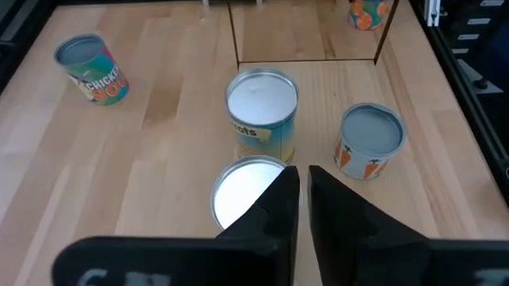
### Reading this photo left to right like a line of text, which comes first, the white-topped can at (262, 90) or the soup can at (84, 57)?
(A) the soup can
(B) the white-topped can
(A) the soup can

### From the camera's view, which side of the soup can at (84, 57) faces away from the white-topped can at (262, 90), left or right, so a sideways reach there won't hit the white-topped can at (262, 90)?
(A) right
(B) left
(B) left

